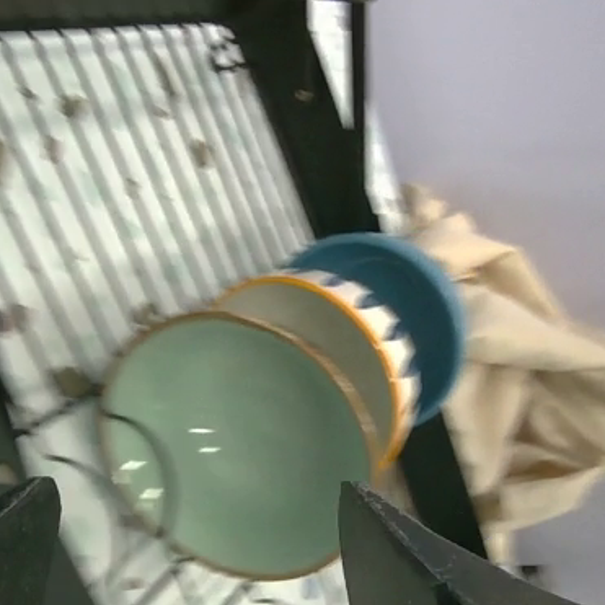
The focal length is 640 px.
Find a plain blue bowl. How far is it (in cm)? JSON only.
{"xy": [405, 278], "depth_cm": 32.4}
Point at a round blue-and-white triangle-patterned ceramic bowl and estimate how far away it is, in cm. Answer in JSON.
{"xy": [325, 309], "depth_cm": 26.4}
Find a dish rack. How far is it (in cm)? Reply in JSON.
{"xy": [35, 175], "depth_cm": 28.7}
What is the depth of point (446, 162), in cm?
59.2
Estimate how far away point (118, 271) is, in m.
0.316
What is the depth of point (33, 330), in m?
0.276
